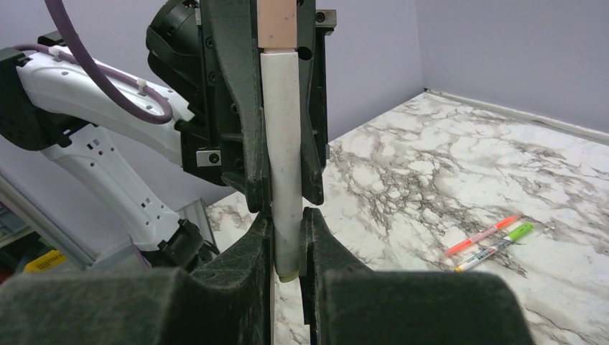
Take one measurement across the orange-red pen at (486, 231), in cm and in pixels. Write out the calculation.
Actual size ~ 13.7 cm
Edges: (444, 254), (519, 215)
Apparent size = sqrt((519 - 444)**2 + (254 - 215)**2) = 85 px
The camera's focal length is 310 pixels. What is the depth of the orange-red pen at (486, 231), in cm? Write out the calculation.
Distance from the camera = focal length * actual size / apparent size = 310 * 13.7 / 85 = 50.0 cm
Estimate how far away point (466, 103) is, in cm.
80.7
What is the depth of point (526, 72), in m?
0.666
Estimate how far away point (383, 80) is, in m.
0.904
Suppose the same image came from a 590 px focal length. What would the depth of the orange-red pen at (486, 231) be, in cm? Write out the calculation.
Distance from the camera = focal length * actual size / apparent size = 590 * 13.7 / 85 = 95.1 cm
